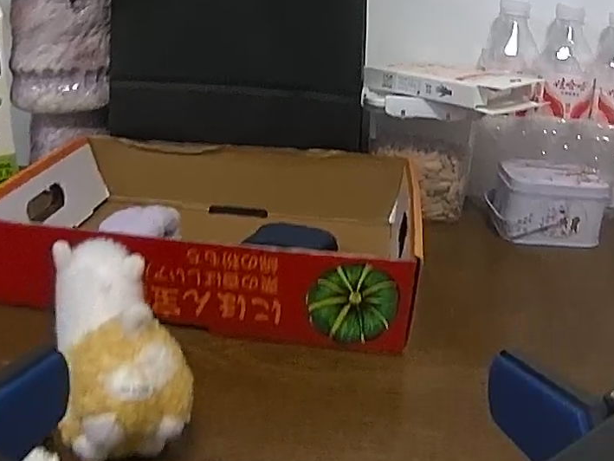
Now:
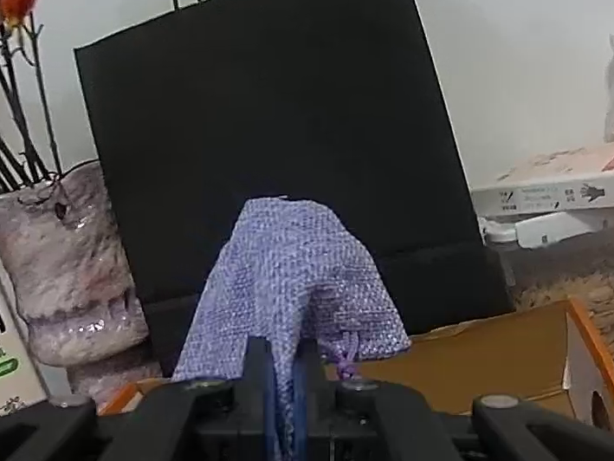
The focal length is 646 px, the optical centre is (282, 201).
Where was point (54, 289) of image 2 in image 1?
[49, 52]
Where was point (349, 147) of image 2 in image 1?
[291, 10]
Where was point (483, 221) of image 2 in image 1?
[366, 90]
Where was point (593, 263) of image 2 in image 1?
[436, 147]
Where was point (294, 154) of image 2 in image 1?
[252, 4]
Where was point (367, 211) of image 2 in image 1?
[290, 56]
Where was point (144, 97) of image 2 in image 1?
out of view
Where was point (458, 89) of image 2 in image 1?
out of view
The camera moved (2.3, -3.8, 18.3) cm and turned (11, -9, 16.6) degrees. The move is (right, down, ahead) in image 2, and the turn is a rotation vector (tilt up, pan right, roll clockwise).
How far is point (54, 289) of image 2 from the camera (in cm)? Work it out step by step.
Same point in image 1: (49, 52)
Lens distortion: too large to triangulate
Estimated depth ≈ 47.0 cm
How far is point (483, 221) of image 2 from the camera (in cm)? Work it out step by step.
Same point in image 1: (366, 90)
Lens distortion: too large to triangulate
Estimated depth ≈ 42.4 cm
